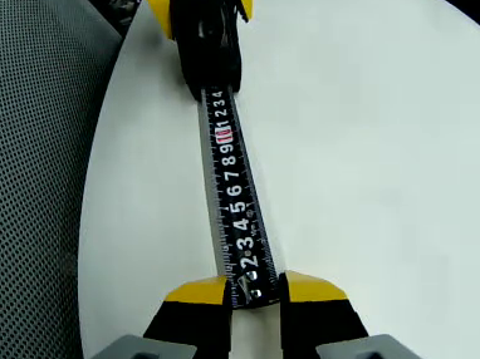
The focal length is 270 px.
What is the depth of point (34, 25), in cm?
17.2
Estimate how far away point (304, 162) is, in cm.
16.5
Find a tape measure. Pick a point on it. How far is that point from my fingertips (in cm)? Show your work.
Where the fingertips would meet: at (256, 273), depth ~ 12.5 cm
Tape measure: at (248, 266), depth ~ 12.0 cm
Forward = object depth - fingertip depth = 12.0 - 12.5 = -0.5 cm
Right of the fingertips ~ -0.4 cm
Down from the fingertips ~ -0.6 cm
Total distance = sqrt(forward**2 + right**2 + down**2) = sqrt((-0.5)**2 + (-0.4)**2 + (-0.6)**2) = 0.9 cm
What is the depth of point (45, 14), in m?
0.186
